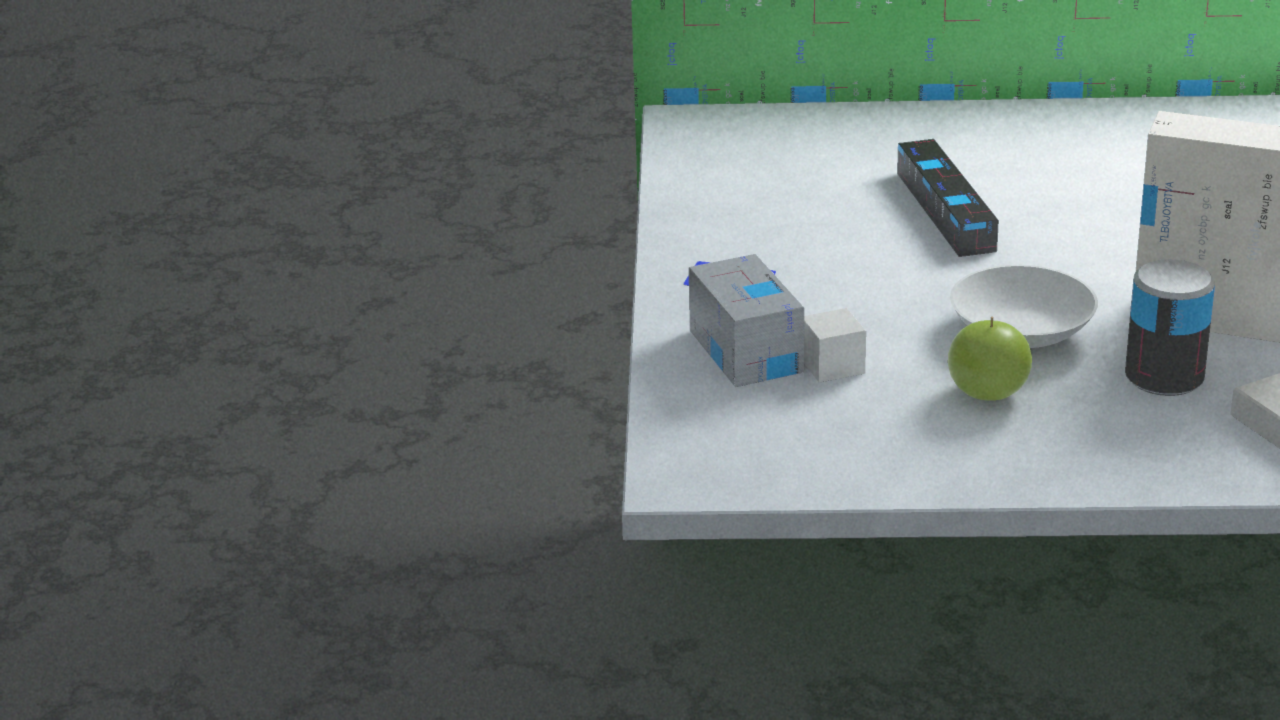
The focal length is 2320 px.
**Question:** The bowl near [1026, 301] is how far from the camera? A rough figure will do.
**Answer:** Seen from the camera, the bowl near [1026, 301] lies at a depth of 8ft.

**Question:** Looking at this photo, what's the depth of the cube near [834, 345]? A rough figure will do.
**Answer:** The cube near [834, 345] lies at roughly 7ft from the camera.

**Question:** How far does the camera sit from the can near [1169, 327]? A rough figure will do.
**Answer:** In this image, the depth of the can near [1169, 327] is roughly 7ft.

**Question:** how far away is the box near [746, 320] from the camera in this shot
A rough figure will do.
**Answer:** From the lens, the box near [746, 320] is about 7ft away.

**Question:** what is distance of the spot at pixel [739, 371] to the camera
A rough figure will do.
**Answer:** The spot at pixel [739, 371] has a depth from the camera of 7ft.

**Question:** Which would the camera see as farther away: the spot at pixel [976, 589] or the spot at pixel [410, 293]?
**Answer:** As for the spot at pixel [976, 589] and the spot at pixel [410, 293], the farther away is the spot at pixel [410, 293].

